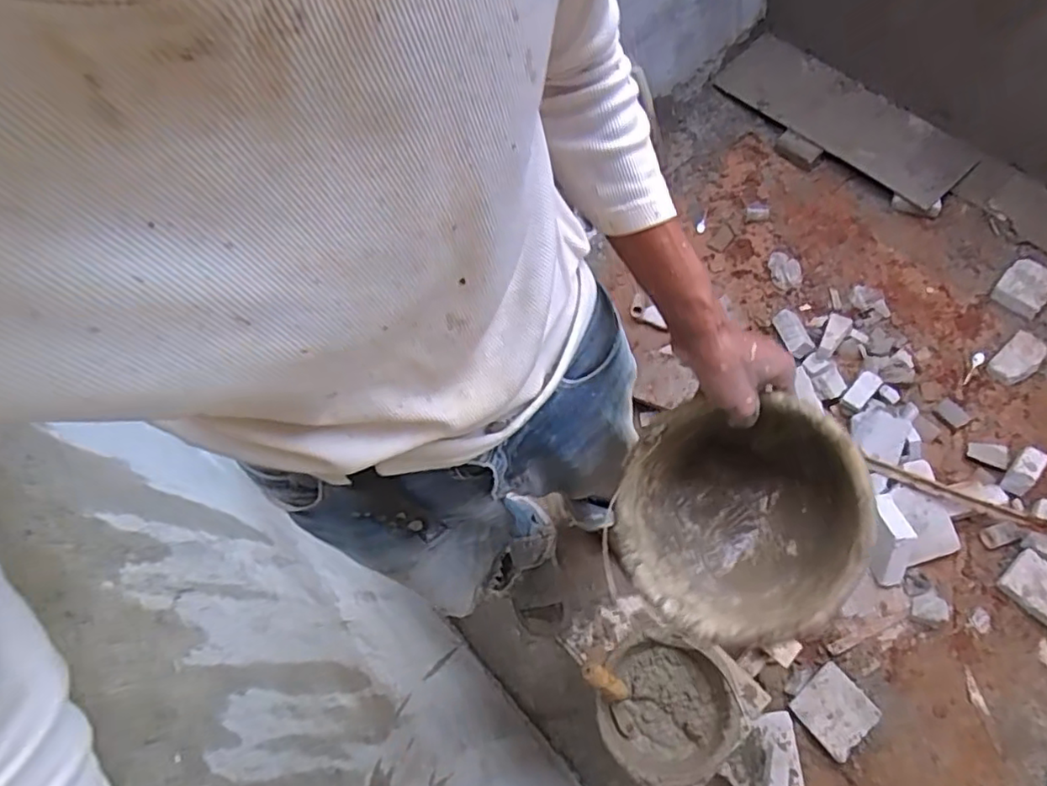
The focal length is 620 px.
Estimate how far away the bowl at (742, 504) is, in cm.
65.7
